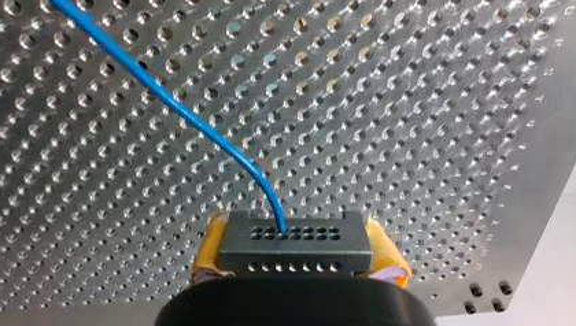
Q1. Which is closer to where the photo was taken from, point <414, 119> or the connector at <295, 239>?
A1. The connector at <295, 239> is closer.

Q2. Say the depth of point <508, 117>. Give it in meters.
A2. Roughly 0.296 meters from the viewpoint.

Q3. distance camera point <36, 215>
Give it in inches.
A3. Its depth is about 12.8 inches.

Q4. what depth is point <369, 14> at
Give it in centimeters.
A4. Close to 24.9 centimeters.

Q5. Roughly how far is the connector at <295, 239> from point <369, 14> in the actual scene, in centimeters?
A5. Just about 18.0 centimeters.

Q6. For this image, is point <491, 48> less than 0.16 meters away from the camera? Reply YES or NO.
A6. NO

